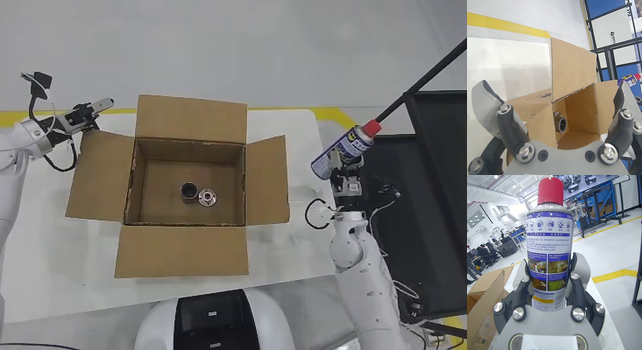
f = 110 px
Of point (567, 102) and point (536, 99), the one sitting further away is point (567, 102).
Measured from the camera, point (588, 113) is nineteen inches away.
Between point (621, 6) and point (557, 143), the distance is one hundred twenty-seven inches.
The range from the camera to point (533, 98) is twelve inches.
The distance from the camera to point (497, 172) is three inches.
